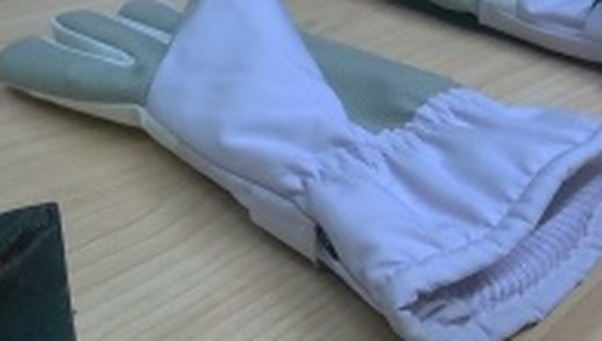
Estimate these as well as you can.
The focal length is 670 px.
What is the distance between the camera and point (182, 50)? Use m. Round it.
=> Point (182, 50) appears at a camera distance of 0.24 meters.
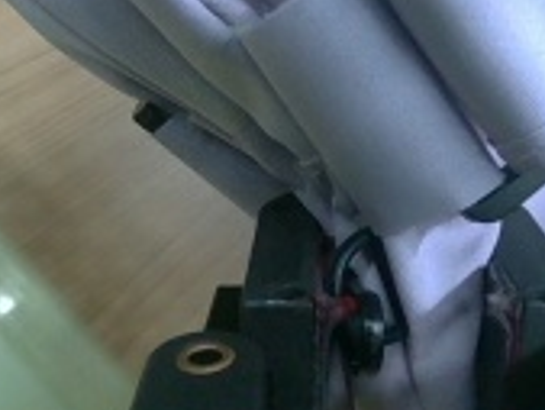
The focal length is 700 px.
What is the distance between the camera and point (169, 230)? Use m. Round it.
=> Point (169, 230) appears at a camera distance of 0.25 meters.
